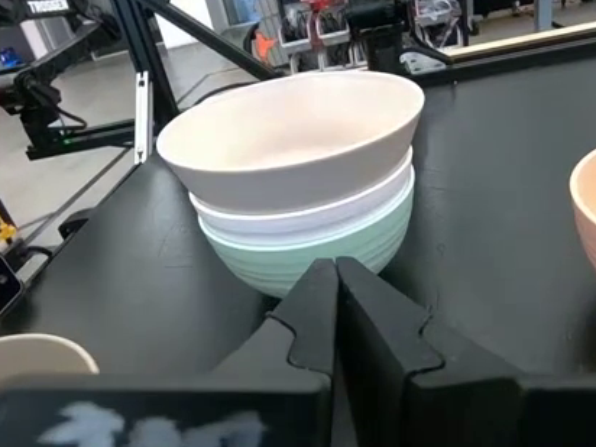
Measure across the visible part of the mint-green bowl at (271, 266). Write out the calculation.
True size ≈ 11.4 cm
Edge pixels: (223, 261), (409, 223)
Apparent size = √((409 − 223)² + (261 − 223)²) = 190 px
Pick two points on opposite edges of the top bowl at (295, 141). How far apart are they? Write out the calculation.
True size ≈ 13.3 cm
Edge pixels: (173, 167), (418, 118)
Apparent size = √((418 − 173)² + (167 − 118)²) = 250 px
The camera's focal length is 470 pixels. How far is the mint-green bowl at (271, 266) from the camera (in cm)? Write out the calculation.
Distance from the camera = focal length × true size ÷ apparent size = 470 × 11.4 ÷ 190 = 28.2 cm
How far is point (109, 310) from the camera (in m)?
0.378
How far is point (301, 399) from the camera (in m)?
0.034
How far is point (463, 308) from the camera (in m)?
0.291
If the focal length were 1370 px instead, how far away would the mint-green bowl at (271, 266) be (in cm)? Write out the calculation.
Distance from the camera = focal length × true size ÷ apparent size = 1370 × 11.4 ÷ 190 = 82.2 cm
